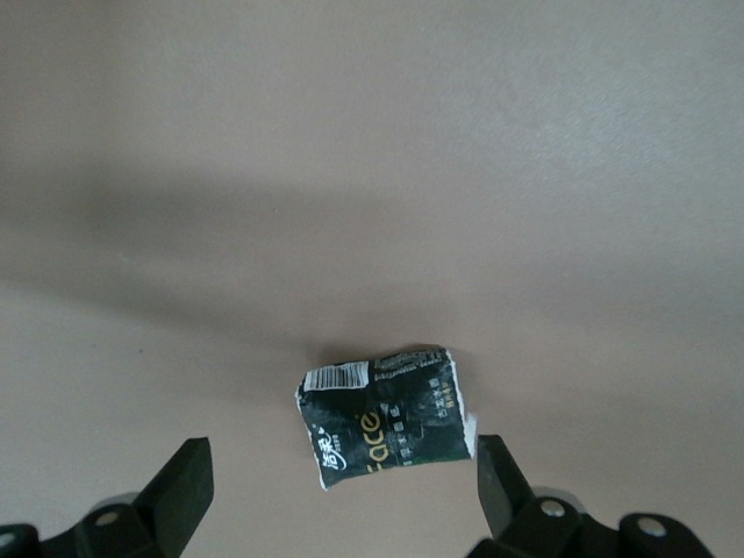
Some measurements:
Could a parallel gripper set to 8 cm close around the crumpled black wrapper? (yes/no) yes
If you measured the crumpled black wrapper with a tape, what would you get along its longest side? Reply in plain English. Taking its longest dimension, the crumpled black wrapper measures about 6.9 cm.
